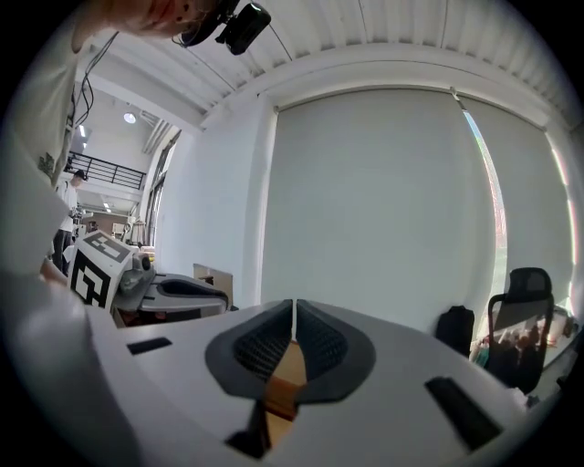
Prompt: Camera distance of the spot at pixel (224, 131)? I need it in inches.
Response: 47.5 in

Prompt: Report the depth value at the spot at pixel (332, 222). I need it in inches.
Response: 34.4 in

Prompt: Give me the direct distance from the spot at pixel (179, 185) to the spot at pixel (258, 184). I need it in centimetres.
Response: 143.6 cm

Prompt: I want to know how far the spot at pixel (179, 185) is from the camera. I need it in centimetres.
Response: 152.6 cm

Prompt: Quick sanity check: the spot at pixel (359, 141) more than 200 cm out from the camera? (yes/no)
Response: no

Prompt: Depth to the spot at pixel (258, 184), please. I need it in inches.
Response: 40.2 in

